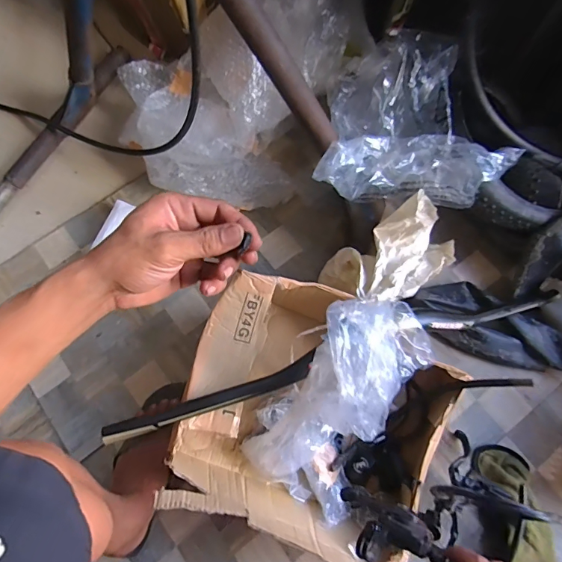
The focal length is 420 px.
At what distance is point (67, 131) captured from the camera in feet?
2.88

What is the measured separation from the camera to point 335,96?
2.362ft

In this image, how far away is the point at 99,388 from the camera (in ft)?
2.39

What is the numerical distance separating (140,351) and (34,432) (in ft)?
0.70

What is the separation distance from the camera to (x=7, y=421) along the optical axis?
27.95 inches

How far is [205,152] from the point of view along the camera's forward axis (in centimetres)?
73.5

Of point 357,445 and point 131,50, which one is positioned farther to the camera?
point 131,50

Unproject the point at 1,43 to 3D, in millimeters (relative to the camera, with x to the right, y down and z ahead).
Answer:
(-652, -555, 977)

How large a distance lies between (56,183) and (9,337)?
648 millimetres

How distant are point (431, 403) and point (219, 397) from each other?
34.1 cm

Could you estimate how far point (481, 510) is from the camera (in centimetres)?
65.7

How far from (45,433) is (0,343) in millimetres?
478

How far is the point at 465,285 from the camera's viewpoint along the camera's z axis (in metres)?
0.76

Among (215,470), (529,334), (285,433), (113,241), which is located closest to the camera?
(113,241)

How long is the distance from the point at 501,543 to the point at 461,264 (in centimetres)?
45.4

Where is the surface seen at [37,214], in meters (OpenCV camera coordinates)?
(-0.491, -0.133, 0.843)

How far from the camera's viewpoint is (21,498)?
0.866 ft

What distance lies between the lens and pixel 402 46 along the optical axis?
67.0 centimetres

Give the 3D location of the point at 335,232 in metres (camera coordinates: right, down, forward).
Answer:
(0.103, -0.092, 0.797)

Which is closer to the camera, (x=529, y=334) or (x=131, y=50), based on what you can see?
(x=529, y=334)

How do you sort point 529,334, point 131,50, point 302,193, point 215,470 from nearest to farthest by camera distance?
point 215,470 < point 529,334 < point 302,193 < point 131,50

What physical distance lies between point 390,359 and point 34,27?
111.2 centimetres

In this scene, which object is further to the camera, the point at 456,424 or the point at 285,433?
the point at 456,424
